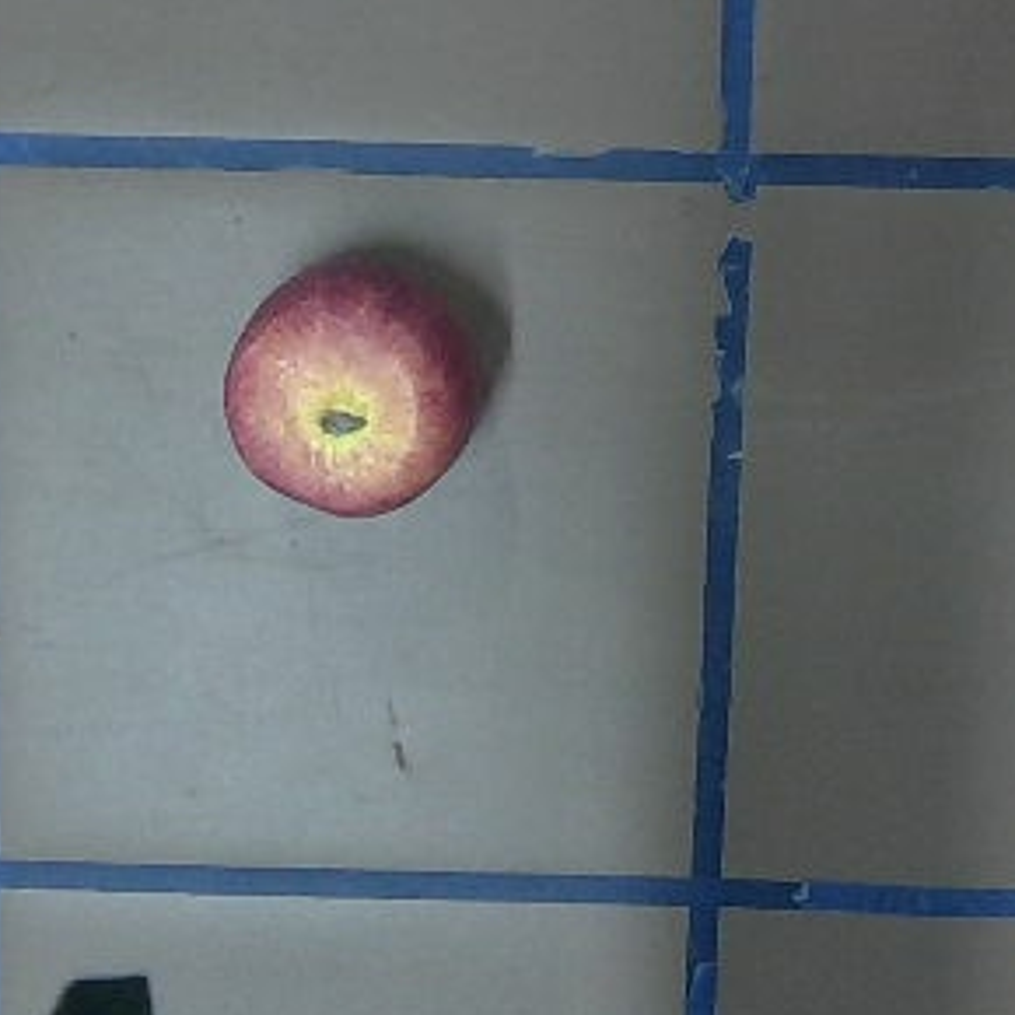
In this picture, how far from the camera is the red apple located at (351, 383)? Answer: 45.2 centimetres
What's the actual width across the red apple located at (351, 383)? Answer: 7.0 centimetres
